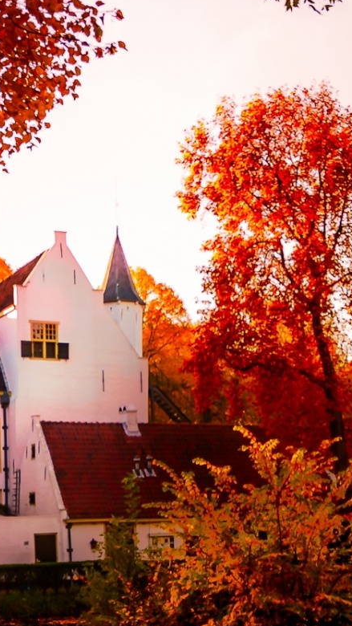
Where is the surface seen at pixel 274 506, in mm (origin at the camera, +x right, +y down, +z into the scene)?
(1239, 2453, 14064)

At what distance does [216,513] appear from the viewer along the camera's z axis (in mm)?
14142

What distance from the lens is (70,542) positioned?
32672 mm

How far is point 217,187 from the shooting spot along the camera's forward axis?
2937cm

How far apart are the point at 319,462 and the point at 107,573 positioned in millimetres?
3518

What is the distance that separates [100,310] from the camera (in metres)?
39.8

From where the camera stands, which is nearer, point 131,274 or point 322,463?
point 322,463

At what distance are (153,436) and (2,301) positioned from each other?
777 centimetres

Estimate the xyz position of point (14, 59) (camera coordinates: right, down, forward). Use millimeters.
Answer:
(-1404, -2187, 9574)

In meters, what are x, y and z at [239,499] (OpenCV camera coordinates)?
(0.82, 2.43, 14.45)

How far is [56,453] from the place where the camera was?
3401 centimetres

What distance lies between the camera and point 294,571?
13560 millimetres

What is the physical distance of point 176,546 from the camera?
14812 mm

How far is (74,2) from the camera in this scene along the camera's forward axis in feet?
31.8

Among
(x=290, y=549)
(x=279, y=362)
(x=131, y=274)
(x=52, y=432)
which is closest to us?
(x=290, y=549)

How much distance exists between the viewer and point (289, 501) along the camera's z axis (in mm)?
14147

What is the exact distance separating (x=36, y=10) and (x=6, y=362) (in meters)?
29.1

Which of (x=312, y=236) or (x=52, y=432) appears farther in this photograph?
(x=52, y=432)

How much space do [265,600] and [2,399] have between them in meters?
25.0

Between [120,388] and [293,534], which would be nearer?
[293,534]

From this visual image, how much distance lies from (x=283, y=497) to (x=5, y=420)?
2418 cm

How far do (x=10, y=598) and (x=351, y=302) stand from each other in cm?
1130

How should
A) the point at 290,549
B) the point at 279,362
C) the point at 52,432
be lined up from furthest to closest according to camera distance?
the point at 52,432, the point at 279,362, the point at 290,549
